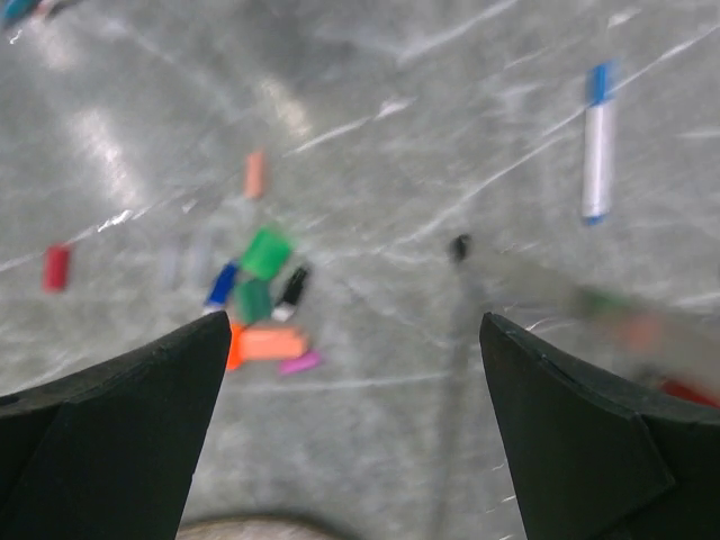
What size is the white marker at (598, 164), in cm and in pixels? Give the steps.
Actual size ≈ 12.7 cm
Opposite edges: (596, 223), (603, 63)
Size in the image = √((603 - 596)² + (223 - 63)²) = 160 px
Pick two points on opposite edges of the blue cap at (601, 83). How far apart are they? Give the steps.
Actual size ≈ 3.1 cm
Opposite edges: (601, 64), (601, 104)
Size in the image = 104 - 64 = 40 px
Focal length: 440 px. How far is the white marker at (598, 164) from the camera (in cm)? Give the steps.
Depth = focal length · actual size / size in the image = 440 · 12.7 / 160 = 34.9 cm
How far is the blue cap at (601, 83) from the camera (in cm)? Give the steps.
Depth = focal length · actual size / size in the image = 440 · 3.1 / 40 = 34.1 cm
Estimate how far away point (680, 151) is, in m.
0.372
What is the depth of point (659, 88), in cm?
35.9
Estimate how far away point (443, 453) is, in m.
0.381
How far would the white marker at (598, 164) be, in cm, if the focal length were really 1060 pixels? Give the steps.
Depth = focal length · actual size / size in the image = 1060 · 12.7 / 160 = 84.1 cm
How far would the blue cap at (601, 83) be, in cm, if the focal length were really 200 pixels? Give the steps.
Depth = focal length · actual size / size in the image = 200 · 3.1 / 40 = 15.5 cm
